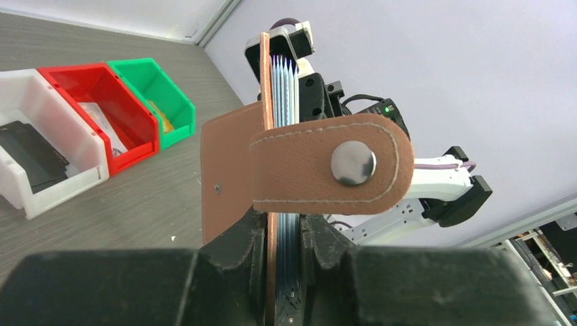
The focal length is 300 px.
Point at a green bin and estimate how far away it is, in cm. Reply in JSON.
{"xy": [141, 74], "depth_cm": 62.1}
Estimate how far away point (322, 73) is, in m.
0.884
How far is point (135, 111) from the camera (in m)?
0.537
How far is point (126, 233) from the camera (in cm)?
46.6
